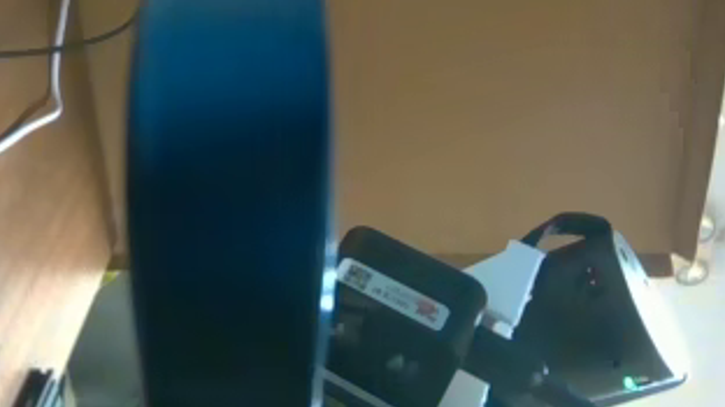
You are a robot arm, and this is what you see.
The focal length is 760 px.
| point (98, 154) camera depth | 38.7 in. |
| farther one between point (398, 210) and point (607, 298) | Point (398, 210). |
| direct distance point (61, 17)–point (98, 154) | 8.3 in. |
| distance between point (375, 19) and point (607, 298) | 26.9 in. |
| point (682, 38) depth (from camera) | 37.0 in. |
| point (682, 38) / point (547, 68) distance | 6.2 in. |
